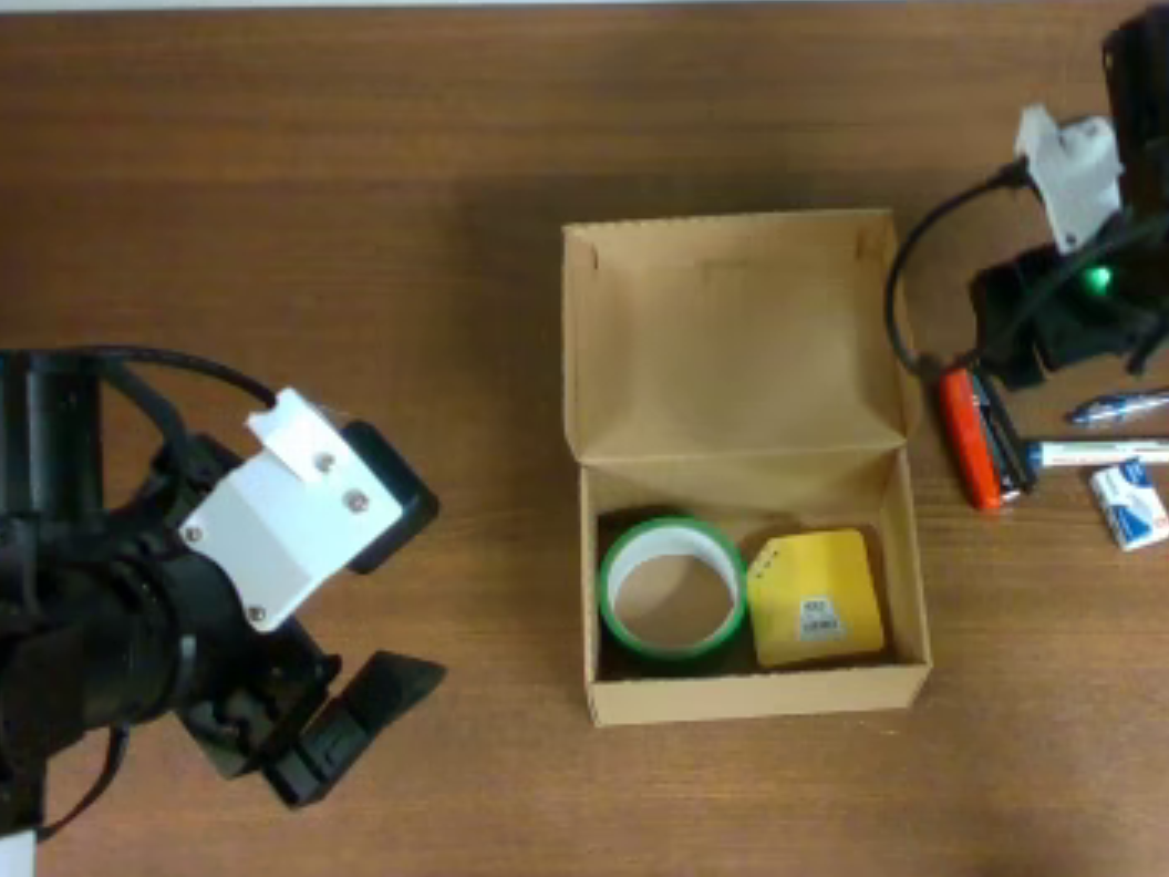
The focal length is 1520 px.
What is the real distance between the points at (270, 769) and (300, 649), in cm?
6.3
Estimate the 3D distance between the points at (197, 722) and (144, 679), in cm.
6.4
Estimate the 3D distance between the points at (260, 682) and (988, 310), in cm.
43.5
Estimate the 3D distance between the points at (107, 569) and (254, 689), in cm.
7.1
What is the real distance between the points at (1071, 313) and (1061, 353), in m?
0.023
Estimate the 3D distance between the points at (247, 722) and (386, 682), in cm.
5.2
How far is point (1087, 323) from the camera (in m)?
0.789
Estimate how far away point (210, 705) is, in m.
0.558
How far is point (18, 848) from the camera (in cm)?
41.6
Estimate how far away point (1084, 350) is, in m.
0.786
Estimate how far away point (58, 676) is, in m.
0.430
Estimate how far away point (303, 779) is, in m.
0.566
